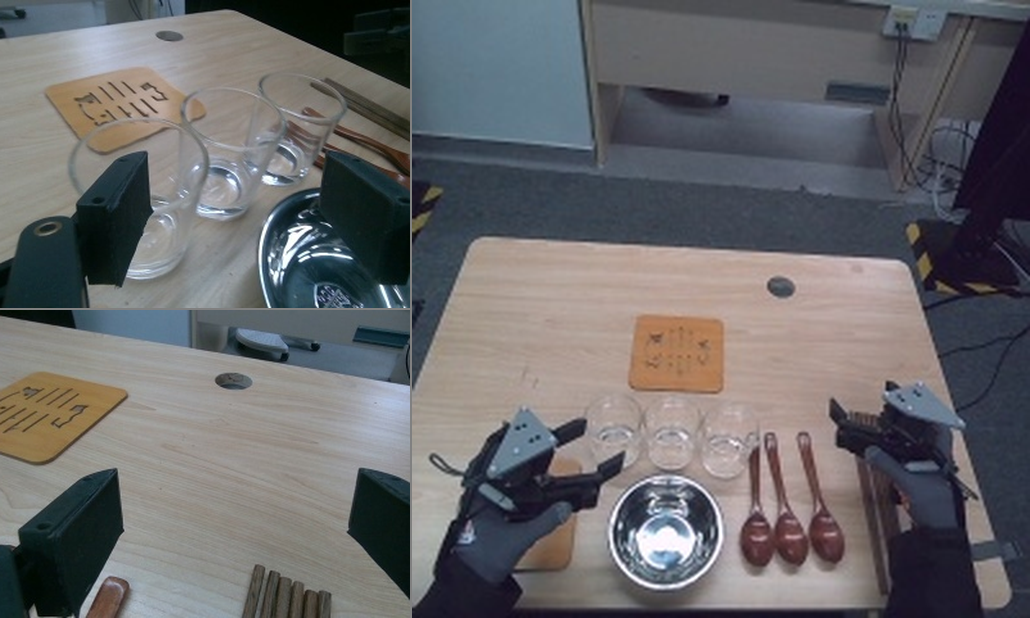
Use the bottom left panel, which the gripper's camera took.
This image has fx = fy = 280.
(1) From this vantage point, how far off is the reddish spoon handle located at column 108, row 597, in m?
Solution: 0.157 metres
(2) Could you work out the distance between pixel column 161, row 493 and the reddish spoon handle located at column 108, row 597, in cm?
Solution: 8.4 centimetres
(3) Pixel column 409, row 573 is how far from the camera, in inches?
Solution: 2.8 inches
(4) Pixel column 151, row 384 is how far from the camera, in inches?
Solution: 14.0 inches
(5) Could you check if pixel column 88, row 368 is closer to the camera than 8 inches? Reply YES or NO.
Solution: NO
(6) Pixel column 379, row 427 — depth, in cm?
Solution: 29.7 centimetres
